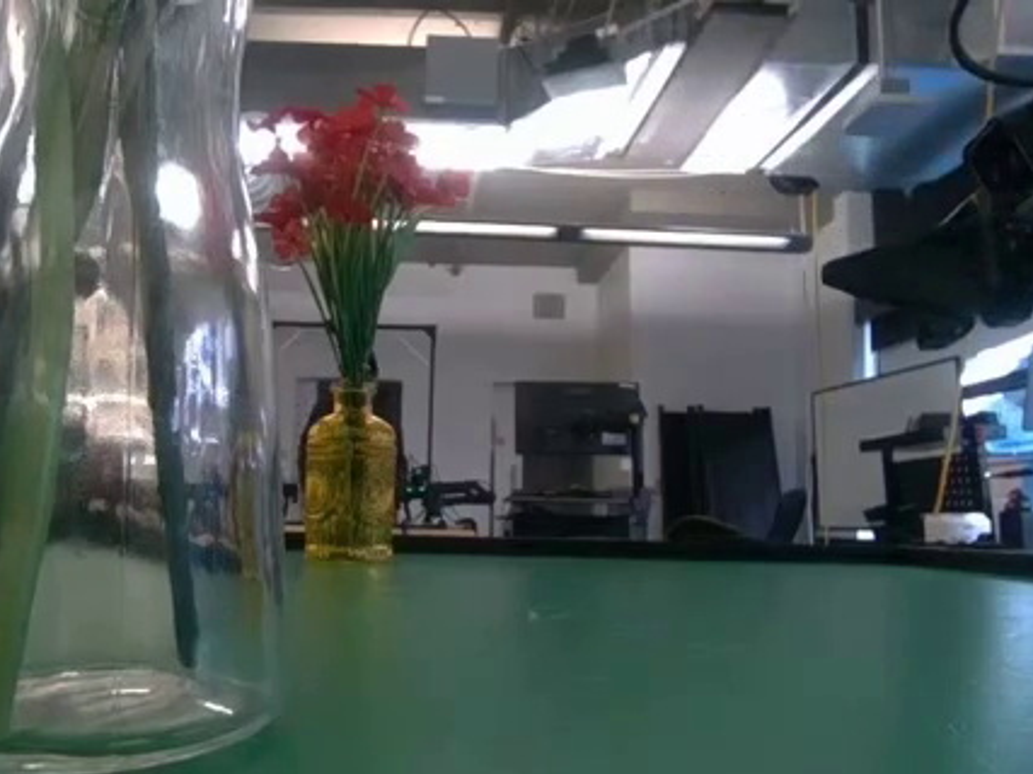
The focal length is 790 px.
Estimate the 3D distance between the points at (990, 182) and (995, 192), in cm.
0.6
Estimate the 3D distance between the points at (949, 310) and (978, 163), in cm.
9.2
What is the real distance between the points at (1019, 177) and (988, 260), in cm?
6.8
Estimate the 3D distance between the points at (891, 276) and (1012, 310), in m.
0.074
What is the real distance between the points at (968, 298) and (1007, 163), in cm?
8.8
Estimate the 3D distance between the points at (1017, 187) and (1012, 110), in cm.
4.1
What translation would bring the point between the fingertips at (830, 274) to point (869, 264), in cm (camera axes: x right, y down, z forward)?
1.4, -0.3, -1.3
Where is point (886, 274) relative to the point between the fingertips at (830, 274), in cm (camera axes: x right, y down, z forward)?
2.1, 0.4, -1.7
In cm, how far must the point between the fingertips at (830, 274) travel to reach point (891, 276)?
3.0
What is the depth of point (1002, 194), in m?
0.442
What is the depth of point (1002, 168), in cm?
43.3
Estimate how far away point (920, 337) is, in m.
0.509
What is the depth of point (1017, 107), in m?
0.412
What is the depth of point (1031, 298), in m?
0.414
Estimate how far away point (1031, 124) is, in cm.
40.8
